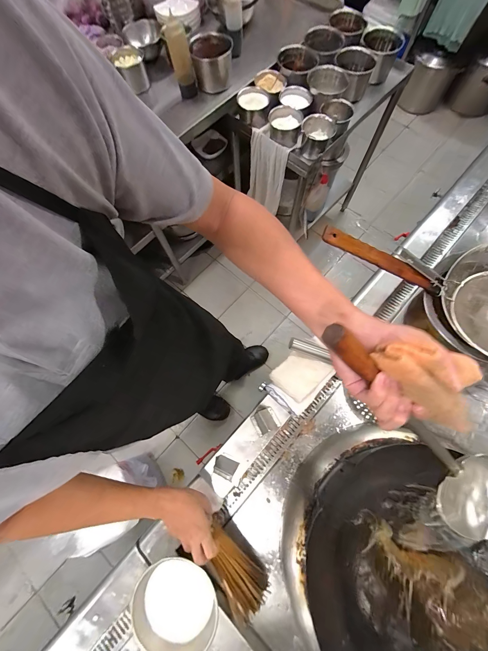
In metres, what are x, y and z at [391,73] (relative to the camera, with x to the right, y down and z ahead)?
(0.608, -1.040, 1.090)

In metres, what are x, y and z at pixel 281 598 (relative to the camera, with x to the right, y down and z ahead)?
(0.086, 0.631, 0.610)

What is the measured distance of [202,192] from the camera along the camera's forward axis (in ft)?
1.03

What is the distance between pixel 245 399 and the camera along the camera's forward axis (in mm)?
1435

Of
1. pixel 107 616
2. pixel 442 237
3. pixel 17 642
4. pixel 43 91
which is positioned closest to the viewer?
pixel 43 91

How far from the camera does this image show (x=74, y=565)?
1280mm

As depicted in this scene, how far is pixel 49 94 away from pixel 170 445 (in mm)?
1502

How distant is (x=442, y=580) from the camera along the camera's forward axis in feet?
1.60

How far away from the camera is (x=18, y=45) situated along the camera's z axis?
150 millimetres

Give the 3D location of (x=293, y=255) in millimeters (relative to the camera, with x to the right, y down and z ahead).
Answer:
(68, -95, 361)

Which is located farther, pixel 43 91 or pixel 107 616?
pixel 107 616

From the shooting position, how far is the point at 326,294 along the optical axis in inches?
13.08

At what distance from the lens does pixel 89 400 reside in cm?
21.6

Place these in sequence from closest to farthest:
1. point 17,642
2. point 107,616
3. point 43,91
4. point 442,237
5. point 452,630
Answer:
point 43,91
point 452,630
point 107,616
point 442,237
point 17,642

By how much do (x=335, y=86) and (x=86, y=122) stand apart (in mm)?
1147

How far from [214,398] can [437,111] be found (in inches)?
100.40

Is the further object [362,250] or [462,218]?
[462,218]

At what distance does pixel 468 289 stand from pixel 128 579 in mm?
1050

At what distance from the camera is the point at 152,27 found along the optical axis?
100.7 cm

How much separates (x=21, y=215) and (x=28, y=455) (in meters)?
0.17

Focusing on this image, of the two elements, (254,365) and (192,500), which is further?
(254,365)

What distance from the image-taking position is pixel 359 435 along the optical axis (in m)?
0.67

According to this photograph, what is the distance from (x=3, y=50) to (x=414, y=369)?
0.36 m
